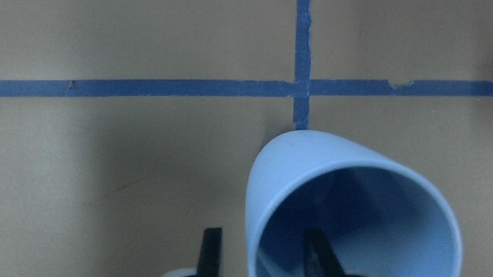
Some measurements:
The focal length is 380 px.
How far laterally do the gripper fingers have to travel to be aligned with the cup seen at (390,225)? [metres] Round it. Right: 0.06 metres.
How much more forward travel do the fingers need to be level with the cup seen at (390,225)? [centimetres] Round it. Roughly 2 centimetres.
